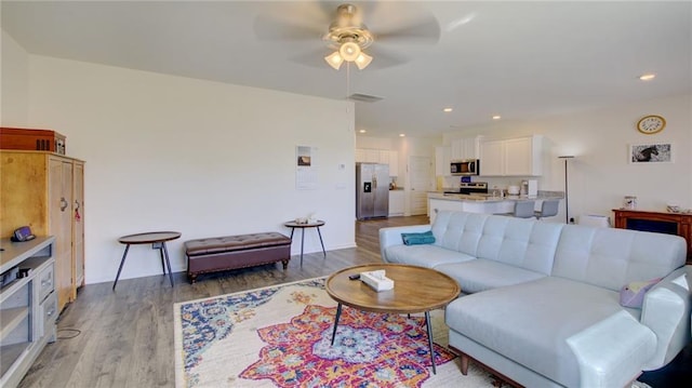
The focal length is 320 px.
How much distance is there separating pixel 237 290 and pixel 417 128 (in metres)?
6.18

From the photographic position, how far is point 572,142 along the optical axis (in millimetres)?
6246

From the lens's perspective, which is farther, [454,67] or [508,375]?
[454,67]

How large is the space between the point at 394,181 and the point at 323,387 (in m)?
8.99

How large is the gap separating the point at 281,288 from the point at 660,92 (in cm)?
616

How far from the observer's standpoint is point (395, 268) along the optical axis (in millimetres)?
2697

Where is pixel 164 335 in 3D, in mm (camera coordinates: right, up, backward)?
(-1431, -1119, -2510)

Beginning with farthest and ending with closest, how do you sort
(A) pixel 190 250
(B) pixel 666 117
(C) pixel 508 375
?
(B) pixel 666 117, (A) pixel 190 250, (C) pixel 508 375

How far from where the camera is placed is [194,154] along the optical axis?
14.1ft

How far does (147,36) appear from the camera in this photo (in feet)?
9.70

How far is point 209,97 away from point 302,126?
1416 mm

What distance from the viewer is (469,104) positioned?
549 cm

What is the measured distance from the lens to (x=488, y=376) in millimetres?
1960

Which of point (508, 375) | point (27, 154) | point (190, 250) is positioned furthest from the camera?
point (190, 250)

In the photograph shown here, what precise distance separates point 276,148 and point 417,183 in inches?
255

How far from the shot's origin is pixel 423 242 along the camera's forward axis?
11.8 feet

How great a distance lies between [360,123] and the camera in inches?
296

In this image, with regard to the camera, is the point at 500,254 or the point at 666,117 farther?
the point at 666,117

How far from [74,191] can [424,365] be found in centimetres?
373

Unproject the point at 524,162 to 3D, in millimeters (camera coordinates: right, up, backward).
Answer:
(3771, 661, -6695)

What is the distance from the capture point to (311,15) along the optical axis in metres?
2.57

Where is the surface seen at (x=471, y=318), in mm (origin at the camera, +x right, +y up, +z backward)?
(749, -739, -1889)

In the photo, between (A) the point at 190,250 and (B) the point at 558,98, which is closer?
(A) the point at 190,250
